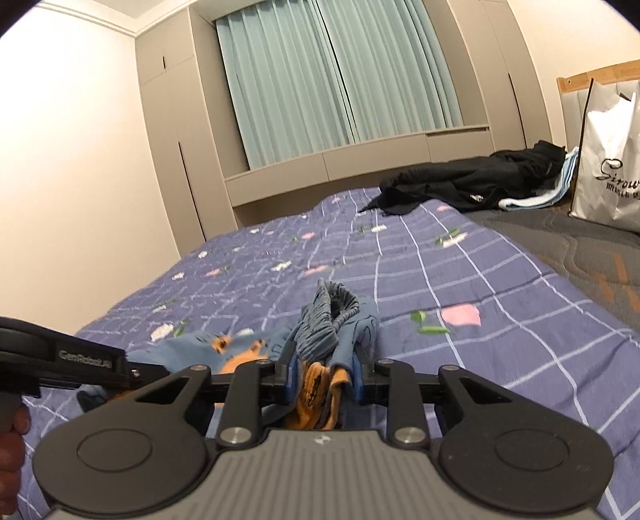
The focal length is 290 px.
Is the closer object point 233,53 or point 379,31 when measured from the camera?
point 379,31

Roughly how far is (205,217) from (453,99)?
2.111 m

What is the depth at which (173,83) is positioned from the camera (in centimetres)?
162.6

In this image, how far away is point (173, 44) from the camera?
149.9 cm

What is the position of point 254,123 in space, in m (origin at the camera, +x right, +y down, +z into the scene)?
(-0.564, -1.254, 2.137)

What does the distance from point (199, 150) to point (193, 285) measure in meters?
1.561

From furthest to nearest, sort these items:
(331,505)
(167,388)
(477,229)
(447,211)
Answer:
1. (447,211)
2. (477,229)
3. (167,388)
4. (331,505)

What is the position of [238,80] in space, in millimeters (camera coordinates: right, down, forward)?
(-707, -1640, 2001)

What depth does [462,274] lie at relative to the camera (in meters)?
0.343

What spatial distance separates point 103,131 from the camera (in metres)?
1.345

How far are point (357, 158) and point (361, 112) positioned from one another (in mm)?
594

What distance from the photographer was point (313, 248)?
2.122 ft

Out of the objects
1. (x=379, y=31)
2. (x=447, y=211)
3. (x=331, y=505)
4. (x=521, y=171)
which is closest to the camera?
(x=331, y=505)

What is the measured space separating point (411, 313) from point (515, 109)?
2046mm

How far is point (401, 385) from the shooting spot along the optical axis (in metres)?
0.080

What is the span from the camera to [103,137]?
1.353m

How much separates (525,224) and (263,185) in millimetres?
1635

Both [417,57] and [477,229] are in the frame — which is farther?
[417,57]

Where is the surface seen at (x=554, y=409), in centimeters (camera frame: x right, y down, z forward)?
(13.5, 7.7, 12.1)

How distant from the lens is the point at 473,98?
5.286ft

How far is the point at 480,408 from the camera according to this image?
0.062m

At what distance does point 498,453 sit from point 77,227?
1814 millimetres

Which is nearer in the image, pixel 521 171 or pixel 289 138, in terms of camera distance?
pixel 521 171
